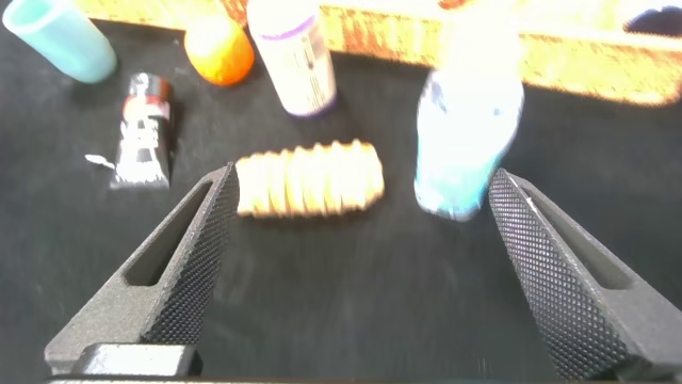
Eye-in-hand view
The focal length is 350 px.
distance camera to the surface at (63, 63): 45.1 cm
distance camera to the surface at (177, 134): 41.3 cm
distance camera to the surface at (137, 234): 36.3 cm
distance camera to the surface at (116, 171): 39.3 cm
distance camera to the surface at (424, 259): 29.8 cm
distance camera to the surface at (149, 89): 39.2 cm
